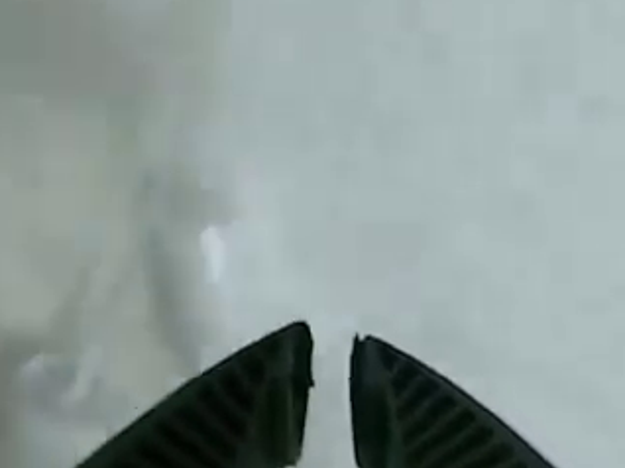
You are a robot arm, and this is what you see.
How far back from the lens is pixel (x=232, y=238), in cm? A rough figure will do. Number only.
19
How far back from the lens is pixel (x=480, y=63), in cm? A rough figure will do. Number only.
17
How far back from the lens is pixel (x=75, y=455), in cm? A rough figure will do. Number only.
21
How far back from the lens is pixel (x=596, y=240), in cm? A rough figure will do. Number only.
18
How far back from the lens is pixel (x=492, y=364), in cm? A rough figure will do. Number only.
19
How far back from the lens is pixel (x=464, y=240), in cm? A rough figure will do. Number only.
18
